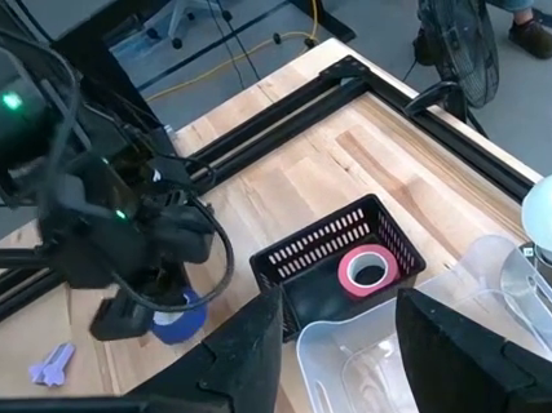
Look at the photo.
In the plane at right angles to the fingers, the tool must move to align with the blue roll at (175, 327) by 15.5cm left and 20.3cm down.
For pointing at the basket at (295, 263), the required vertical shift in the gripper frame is down.
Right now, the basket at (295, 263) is 36.7cm from the gripper tips.
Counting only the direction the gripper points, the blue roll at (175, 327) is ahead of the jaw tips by 29.5cm.
